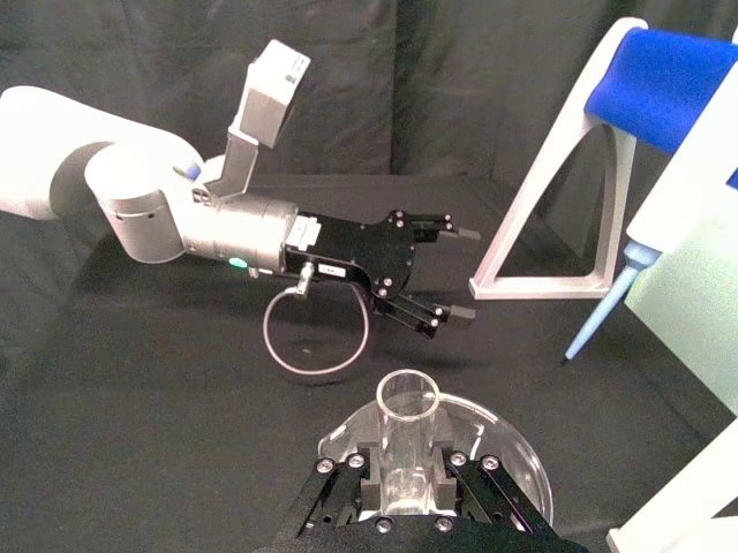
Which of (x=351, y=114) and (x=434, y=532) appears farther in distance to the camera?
(x=351, y=114)

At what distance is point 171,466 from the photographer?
31.2 centimetres

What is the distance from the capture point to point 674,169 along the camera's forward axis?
0.256m

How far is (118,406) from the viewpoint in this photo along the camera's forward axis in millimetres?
349

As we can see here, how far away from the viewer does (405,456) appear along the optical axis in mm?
142

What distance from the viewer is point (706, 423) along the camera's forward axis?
0.377m

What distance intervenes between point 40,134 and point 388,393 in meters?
0.353

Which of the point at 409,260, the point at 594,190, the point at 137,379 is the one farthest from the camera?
the point at 594,190

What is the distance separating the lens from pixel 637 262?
28.3cm

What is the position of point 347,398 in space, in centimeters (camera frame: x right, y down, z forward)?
(-1.7, 9.9, 37.1)

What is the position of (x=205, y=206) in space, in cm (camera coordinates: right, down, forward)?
(-11.8, -5.2, 33.0)

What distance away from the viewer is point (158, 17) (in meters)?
0.622

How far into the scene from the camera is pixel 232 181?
0.301 m

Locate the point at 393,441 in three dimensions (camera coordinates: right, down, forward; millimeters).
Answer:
(8, 51, 140)

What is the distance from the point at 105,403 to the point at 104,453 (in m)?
0.047

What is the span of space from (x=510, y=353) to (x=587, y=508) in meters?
0.152

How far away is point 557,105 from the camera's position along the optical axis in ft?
2.398

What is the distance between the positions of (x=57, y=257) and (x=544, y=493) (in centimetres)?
92.5

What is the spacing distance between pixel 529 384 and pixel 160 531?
0.305 meters

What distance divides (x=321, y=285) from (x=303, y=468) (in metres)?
0.220

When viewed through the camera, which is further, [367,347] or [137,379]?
[367,347]

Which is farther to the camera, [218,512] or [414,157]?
[414,157]

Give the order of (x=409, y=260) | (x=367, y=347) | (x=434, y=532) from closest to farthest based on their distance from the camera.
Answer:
(x=434, y=532) < (x=409, y=260) < (x=367, y=347)
